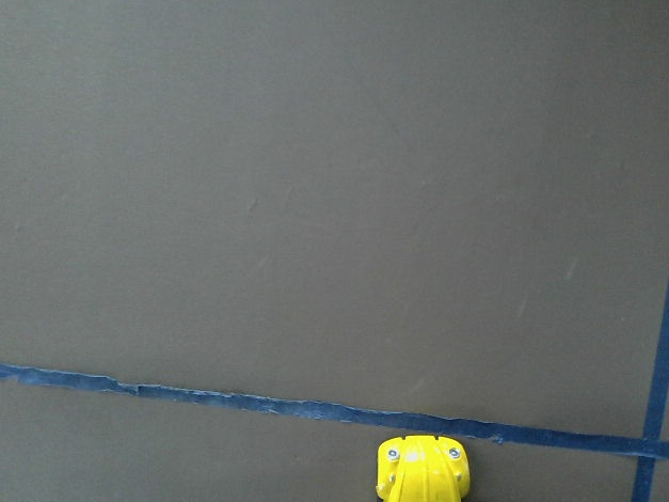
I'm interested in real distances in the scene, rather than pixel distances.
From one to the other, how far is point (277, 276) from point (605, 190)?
18.0cm

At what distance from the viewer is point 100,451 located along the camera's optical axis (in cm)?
27.4

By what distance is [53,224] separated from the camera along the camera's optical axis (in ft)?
0.876

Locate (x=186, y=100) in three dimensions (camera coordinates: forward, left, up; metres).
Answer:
(0.263, 0.078, 0.079)

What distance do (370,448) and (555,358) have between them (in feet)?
0.367

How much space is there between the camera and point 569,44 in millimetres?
260

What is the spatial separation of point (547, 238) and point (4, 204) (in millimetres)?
292

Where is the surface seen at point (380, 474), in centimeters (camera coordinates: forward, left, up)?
(25.4, -2.4, -11.5)

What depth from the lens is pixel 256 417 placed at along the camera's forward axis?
0.273 m

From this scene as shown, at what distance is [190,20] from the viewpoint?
0.260 meters

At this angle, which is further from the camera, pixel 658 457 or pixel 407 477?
pixel 658 457

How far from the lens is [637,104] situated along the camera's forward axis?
26.1 centimetres

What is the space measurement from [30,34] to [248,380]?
0.218 m

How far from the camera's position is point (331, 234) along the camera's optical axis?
0.266 m

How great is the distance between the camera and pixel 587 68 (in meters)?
0.260

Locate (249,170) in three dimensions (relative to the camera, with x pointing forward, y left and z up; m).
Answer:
(0.265, 0.045, 0.043)

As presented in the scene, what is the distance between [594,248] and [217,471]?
9.41 inches

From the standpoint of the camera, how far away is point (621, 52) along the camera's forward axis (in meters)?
0.260

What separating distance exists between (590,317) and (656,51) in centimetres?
14.4
